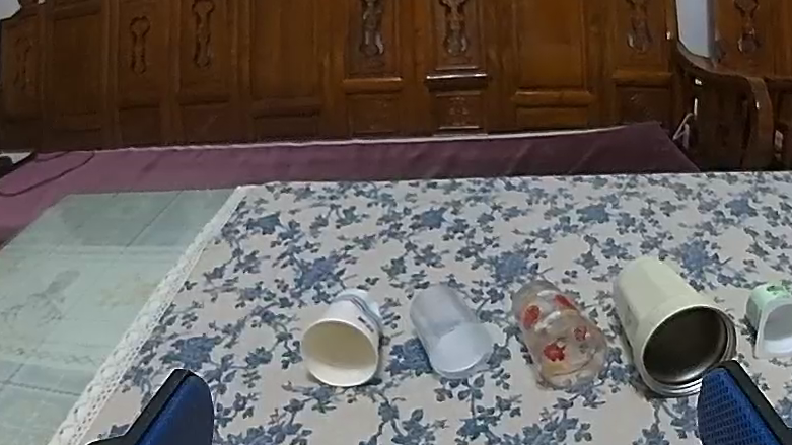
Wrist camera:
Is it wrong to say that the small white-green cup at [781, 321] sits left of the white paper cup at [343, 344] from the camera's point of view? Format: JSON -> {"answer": "yes"}
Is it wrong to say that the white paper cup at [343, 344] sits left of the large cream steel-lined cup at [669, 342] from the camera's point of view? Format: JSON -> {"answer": "no"}
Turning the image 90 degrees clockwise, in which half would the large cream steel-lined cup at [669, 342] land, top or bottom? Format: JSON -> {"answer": "bottom"}
